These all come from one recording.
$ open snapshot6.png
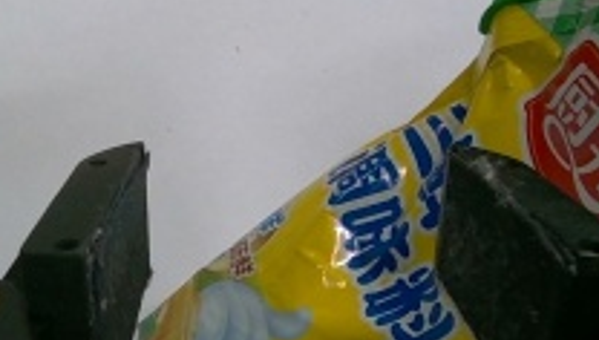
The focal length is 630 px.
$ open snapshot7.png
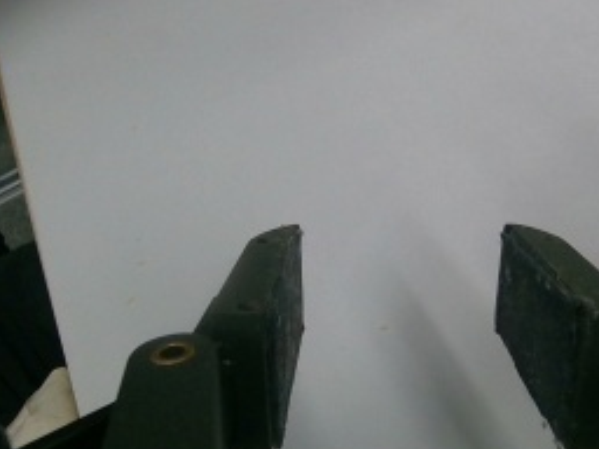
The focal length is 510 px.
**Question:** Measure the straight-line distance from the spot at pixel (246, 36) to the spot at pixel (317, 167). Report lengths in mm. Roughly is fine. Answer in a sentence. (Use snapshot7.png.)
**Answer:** That's roughly 88 millimetres.

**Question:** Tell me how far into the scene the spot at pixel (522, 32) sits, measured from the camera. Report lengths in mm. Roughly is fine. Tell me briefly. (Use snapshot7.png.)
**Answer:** Approximately 197 millimetres.

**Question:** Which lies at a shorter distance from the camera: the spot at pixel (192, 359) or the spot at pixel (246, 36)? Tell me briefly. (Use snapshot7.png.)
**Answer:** The spot at pixel (192, 359), it seems.

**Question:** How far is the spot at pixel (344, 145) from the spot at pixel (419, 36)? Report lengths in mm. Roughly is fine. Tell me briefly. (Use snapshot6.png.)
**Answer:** 154 millimetres

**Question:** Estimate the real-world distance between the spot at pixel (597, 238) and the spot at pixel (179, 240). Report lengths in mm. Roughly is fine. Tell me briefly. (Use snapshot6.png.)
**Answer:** About 210 millimetres apart.

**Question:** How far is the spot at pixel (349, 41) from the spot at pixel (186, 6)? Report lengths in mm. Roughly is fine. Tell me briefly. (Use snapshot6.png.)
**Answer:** 124 millimetres or so.

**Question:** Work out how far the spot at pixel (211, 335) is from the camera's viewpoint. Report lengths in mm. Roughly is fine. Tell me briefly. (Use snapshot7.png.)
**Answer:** Estimated at 73 millimetres.

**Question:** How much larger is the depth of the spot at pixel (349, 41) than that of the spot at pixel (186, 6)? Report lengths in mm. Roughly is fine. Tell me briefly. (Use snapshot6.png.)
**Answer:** Something like 78 millimetres.

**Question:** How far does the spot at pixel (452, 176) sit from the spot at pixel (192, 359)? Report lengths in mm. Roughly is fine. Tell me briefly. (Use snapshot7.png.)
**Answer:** Somewhere around 128 millimetres.

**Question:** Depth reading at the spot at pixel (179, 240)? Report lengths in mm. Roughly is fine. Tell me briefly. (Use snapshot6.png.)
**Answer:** 268 millimetres from the camera.

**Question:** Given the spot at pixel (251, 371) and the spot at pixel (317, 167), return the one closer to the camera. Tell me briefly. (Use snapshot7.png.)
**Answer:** The spot at pixel (251, 371).

